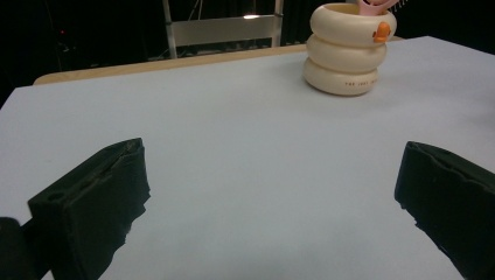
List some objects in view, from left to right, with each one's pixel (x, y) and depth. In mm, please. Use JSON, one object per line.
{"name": "white metal chair", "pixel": [225, 29], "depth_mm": 1686}
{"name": "cream ribbed pen holder", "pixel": [346, 48], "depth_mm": 302}

